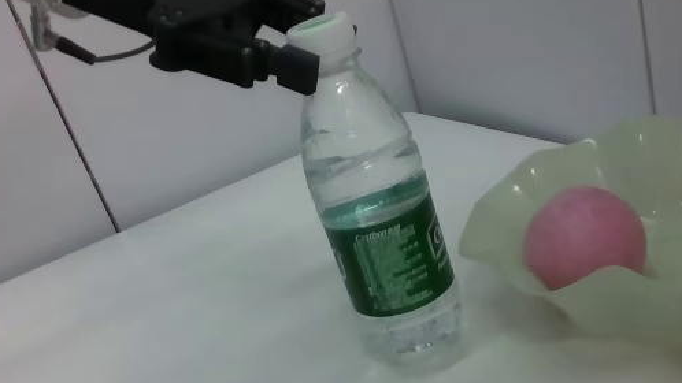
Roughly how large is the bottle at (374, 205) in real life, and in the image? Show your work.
Physical span ≈ 18.6 cm
Endpoints: (321, 16), (418, 360)
Span in pixels = √((418 − 321)² + (360 − 16)²) = 357 px
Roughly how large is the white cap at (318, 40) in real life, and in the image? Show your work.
Physical span ≈ 2.8 cm
Endpoints: (299, 47), (354, 29)
Span in pixels = √((354 − 299)² + (47 − 29)²) = 58 px
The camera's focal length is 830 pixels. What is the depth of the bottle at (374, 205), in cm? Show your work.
Depth = focal length × physical span / span in pixels = 830 × 18.6 / 357 = 43.2 cm
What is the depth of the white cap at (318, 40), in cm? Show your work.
Depth = focal length × physical span / span in pixels = 830 × 2.8 / 58 = 40.1 cm
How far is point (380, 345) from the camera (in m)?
0.463
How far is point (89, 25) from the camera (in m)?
0.811
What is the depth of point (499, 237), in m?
0.482
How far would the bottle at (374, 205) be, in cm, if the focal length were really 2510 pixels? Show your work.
Depth = focal length × physical span / span in pixels = 2510 × 18.6 / 357 = 130.8 cm
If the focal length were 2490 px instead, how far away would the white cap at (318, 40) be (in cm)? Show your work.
Depth = focal length × physical span / span in pixels = 2490 × 2.8 / 58 = 120.2 cm
